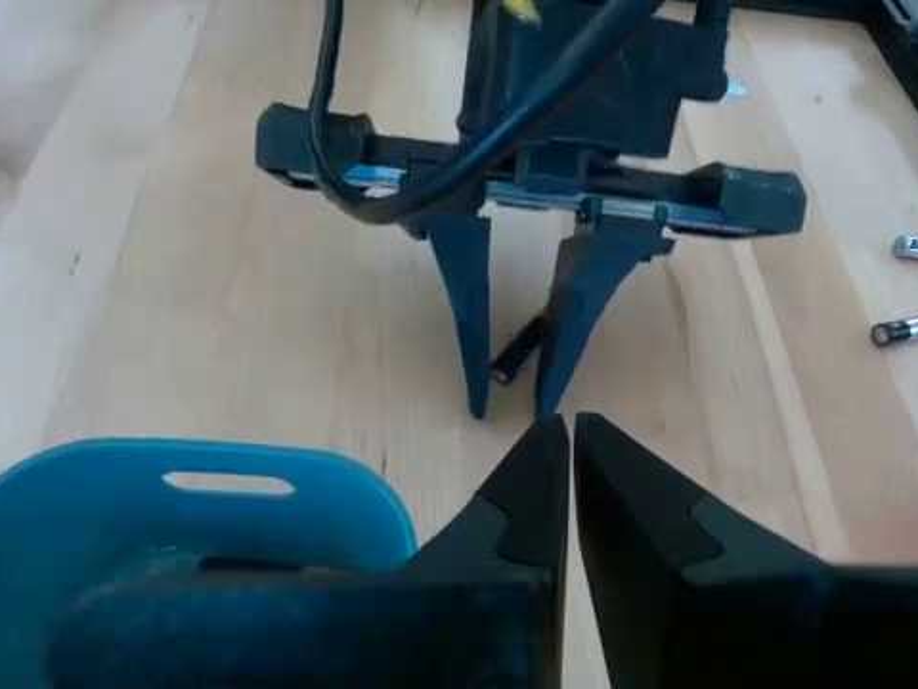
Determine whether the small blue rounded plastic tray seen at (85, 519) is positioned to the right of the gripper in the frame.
Nope
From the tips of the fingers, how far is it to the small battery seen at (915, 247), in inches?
Around 11.4 inches to the small battery seen at (915, 247).
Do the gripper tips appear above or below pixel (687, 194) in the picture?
In the picture, the gripper tips are below pixel (687, 194).
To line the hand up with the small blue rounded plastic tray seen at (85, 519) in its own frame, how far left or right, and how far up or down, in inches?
To center the small blue rounded plastic tray seen at (85, 519) on the tool axis, the gripper moves 4.8 inches to the left and 1.8 inches down.
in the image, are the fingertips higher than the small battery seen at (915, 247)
Nope.
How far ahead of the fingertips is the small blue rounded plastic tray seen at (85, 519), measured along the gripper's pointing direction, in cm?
That'd be 3.9 centimeters.
